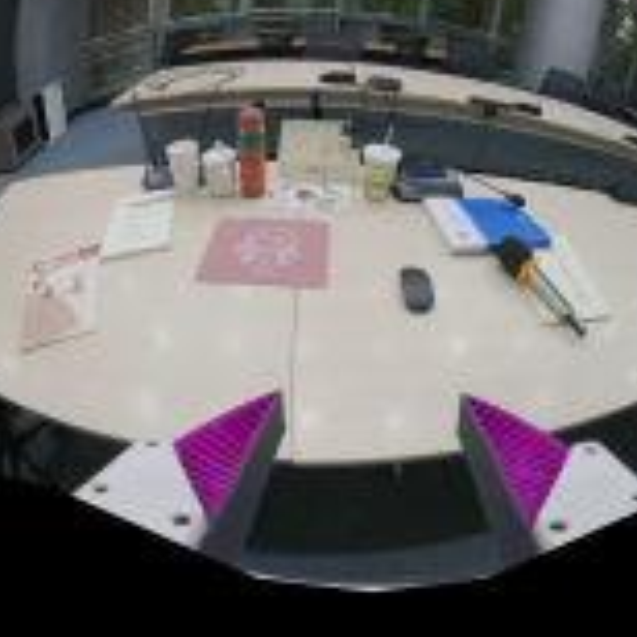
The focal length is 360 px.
**Question:** depth of point column 581, row 117
Answer in inches.
**Answer:** about 73.8 in

**Question:** is the pale table seen at column 324, row 361 closer than 10 in to the camera
(yes/no)
**Answer:** no

**Question:** how far away is the reddish mat seen at column 262, row 250 from the camera in this shot
Answer in inches.
**Answer:** about 28.7 in

**Question:** How far off is point column 486, row 105 from whoever took this picture, in inches?
**Answer:** about 63.3 in

